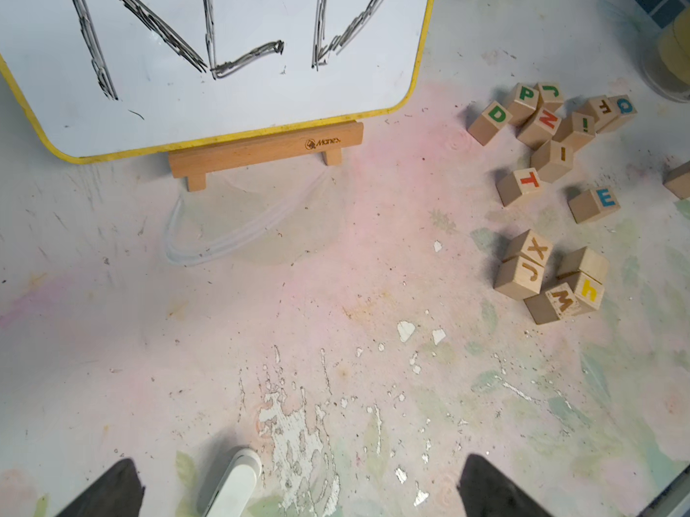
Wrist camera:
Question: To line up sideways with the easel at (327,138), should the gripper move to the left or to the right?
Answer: right

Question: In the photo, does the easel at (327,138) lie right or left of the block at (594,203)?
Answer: left

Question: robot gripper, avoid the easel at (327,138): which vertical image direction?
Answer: down

